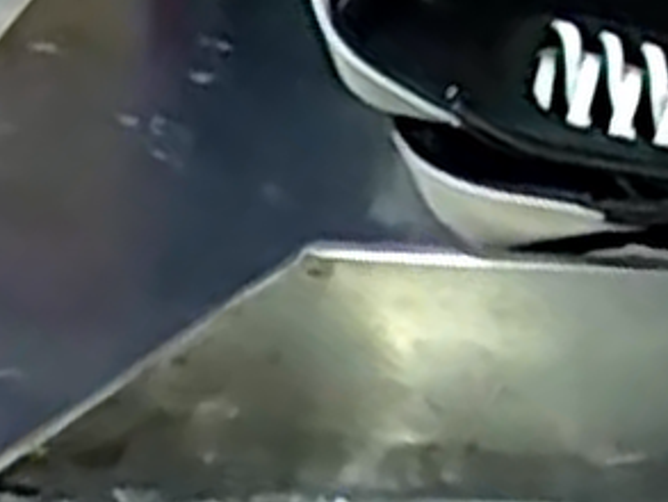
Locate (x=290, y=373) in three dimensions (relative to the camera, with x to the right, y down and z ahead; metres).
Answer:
(-0.014, 0.039, 0.557)

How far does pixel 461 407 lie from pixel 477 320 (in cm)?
3.5

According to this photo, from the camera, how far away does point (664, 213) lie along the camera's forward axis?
0.509 meters

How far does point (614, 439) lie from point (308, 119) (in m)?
0.495

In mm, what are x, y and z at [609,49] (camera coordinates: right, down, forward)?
(97, -71, 598)

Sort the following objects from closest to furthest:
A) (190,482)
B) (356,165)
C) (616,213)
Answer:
1. (616,213)
2. (190,482)
3. (356,165)

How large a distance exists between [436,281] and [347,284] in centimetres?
2.8

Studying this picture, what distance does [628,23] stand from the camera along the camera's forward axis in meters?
0.602

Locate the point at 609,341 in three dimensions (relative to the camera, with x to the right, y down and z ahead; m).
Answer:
(0.088, 0.029, 0.544)

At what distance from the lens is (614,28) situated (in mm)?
600

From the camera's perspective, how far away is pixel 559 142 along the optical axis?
21.07 inches

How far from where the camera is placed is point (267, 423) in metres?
0.569

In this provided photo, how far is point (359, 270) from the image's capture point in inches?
20.97

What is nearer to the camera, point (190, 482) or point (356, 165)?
point (190, 482)

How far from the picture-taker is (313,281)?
531 millimetres

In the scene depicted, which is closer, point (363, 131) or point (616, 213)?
point (616, 213)

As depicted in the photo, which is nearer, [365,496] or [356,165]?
[365,496]

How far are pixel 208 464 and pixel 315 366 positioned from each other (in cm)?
5.0

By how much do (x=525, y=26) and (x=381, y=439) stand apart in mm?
156

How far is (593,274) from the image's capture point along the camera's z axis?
0.526 m

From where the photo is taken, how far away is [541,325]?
538 millimetres

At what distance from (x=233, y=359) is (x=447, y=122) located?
102mm

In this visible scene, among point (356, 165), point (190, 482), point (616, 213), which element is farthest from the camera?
point (356, 165)
